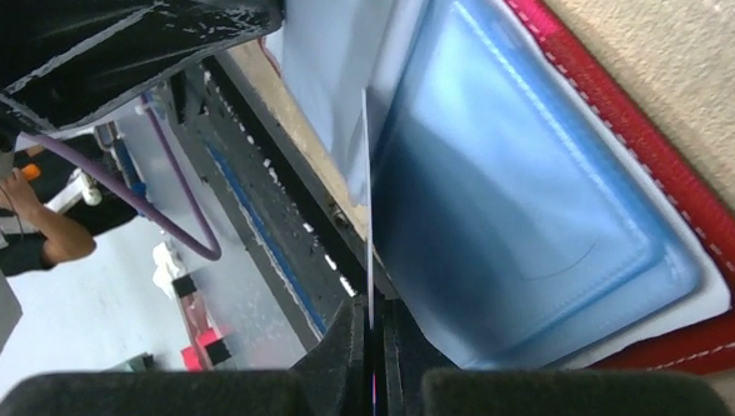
What depth does the camera see pixel [393, 19] at in inches?
4.5 in
Which one's nearer, pixel [19, 260] or pixel [39, 5]?
pixel [39, 5]
How far do you reckon pixel [393, 19] is from pixel [716, 169] in inches?
2.7 in
Tell me the distance from the camera to pixel [340, 332]. I need it in inches.
4.1 in
Let me know how far beyond pixel [716, 169] pixel [130, 23] sits along the viewing direction. I need it in inches.
2.9 in
Depth to pixel [660, 305], please. I need it in inches.
3.3 in
